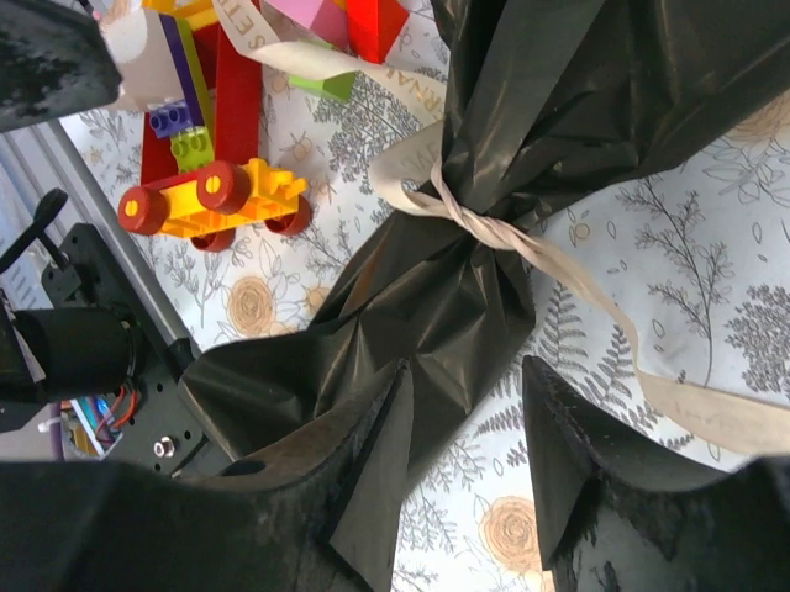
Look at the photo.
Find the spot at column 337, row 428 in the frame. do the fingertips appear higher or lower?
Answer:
higher
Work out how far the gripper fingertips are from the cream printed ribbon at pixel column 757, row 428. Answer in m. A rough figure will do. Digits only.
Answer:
0.16
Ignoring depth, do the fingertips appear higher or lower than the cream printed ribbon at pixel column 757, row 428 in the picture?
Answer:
higher
